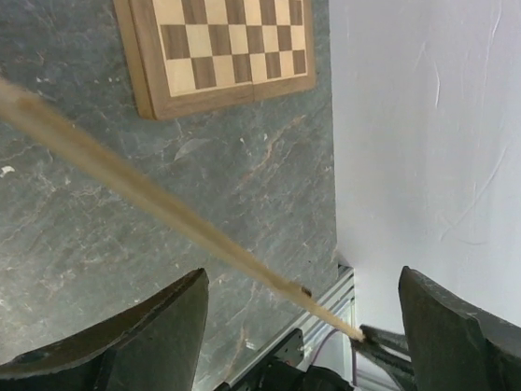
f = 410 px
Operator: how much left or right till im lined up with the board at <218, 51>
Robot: 9.3 cm to the left
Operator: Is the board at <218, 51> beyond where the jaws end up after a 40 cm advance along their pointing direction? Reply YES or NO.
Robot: NO
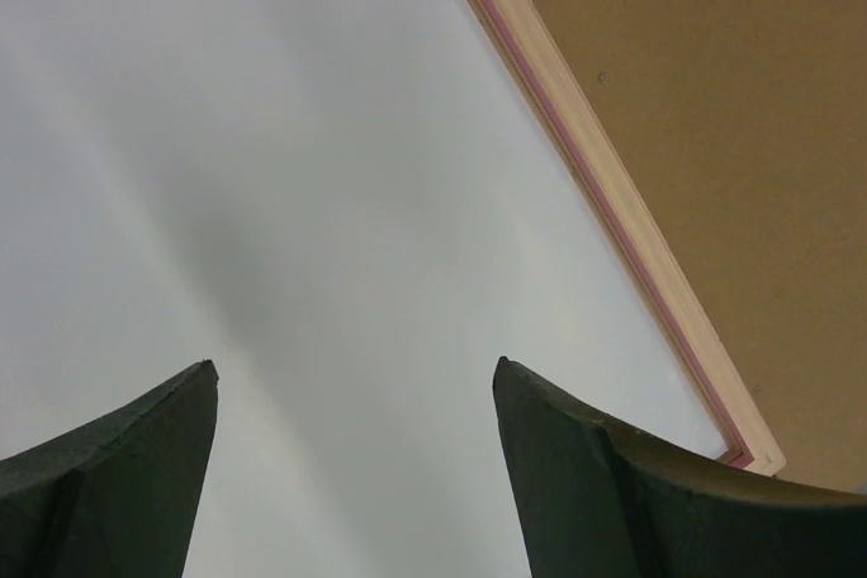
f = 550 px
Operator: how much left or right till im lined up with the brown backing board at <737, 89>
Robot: 18.9 cm to the right
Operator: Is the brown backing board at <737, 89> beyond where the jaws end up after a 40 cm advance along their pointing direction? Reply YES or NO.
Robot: NO
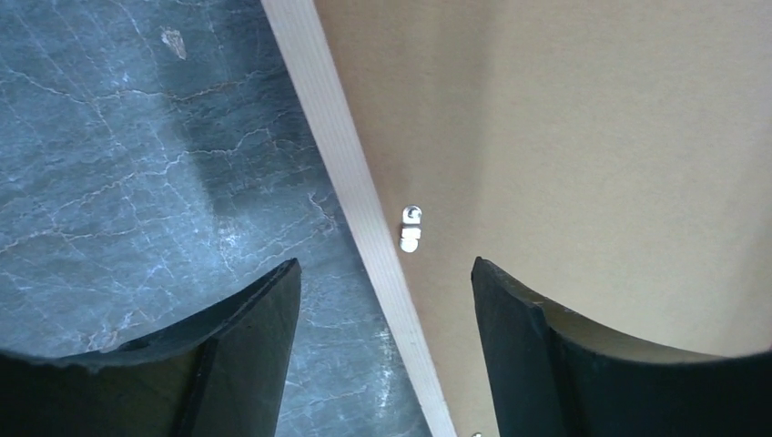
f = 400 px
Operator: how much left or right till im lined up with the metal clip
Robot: 1.1 cm to the right
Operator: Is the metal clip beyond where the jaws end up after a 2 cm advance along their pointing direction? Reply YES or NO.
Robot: YES
